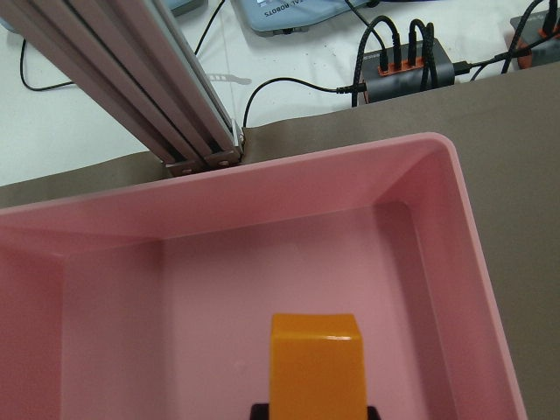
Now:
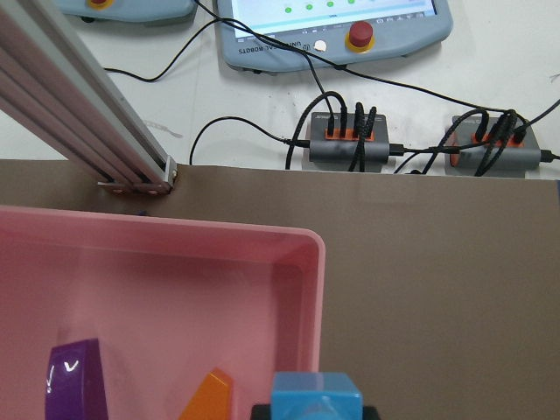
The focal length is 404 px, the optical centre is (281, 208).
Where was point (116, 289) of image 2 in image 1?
[212, 272]
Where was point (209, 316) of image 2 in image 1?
[319, 277]
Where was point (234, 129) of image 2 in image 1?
[280, 95]
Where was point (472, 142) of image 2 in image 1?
[540, 37]
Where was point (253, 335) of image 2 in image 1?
[374, 286]
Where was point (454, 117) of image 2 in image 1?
[513, 20]
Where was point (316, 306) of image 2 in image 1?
[465, 212]
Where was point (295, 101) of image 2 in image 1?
[334, 52]
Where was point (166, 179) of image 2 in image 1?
[236, 144]
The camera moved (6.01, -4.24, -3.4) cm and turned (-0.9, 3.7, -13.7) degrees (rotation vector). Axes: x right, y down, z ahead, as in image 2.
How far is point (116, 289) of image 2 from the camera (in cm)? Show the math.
In image 1: (212, 272)
Lens distortion: small
Without the rotation = (212, 272) rotated by (0.9, -3.7, 13.7) degrees = (173, 245)
Parallax in x = 173 - 116 = 57 px
Pixels from centre = 173 - 281 = -108 px
Depth = (focal length · move right - pixels from centre · move ahead) / parallax = (404 · 6.01 - (-108) · (-3.4)) / 57 = (2428.04 - 367.2) / 57 = 2060.84 / 57 = 36.2 cm
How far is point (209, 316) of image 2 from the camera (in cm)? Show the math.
In image 1: (319, 277)
Lens distortion: small
Without the rotation = (319, 277) rotated by (0.9, -3.7, 13.7) degrees = (276, 274)
Parallax in x = 276 - 209 = 67 px
Pixels from centre = 276 - 281 = -5 px
Depth = (focal length · move right - pixels from centre · move ahead) / parallax = (404 · 6.01 - (-5) · (-3.4)) / 67 = (2428.04 - 17) / 67 = 2411.04 / 67 = 36.0 cm
